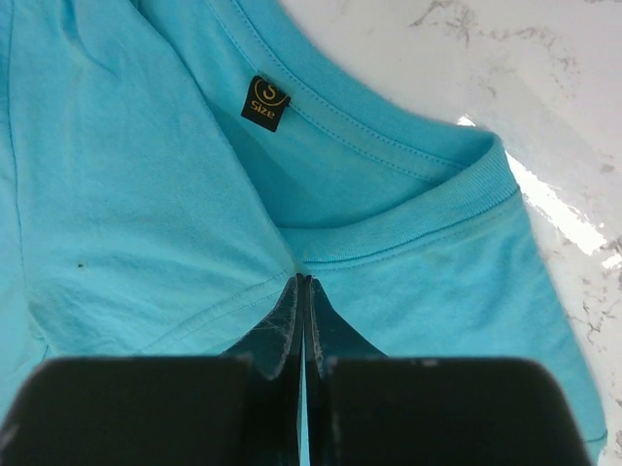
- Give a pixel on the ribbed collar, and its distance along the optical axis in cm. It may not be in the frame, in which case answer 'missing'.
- (408, 223), 15.8 centimetres
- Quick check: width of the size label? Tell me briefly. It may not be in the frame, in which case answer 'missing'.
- 1.6 centimetres wide.
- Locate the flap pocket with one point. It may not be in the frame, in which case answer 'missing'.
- missing
